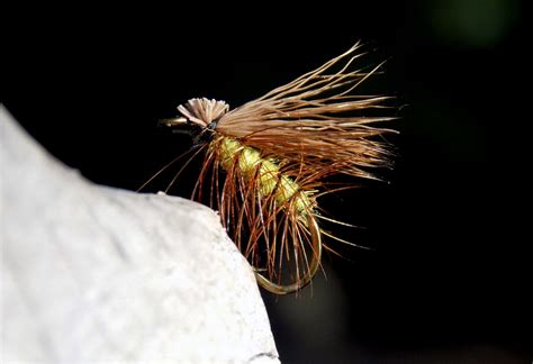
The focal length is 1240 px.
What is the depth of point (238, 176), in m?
0.078
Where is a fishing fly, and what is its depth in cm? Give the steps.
Location: (287, 164)
Endpoints: (240, 249), (359, 43)
Apparent size = sqrt((359 - 240)^2 + (249 - 43)^2) = 238 px
Actual size: about 1.5 cm
Depth = focal length * actual size / apparent size = 1240 * 1.5 / 238 = 7.8 cm
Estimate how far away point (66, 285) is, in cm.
6.1
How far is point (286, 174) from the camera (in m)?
0.078
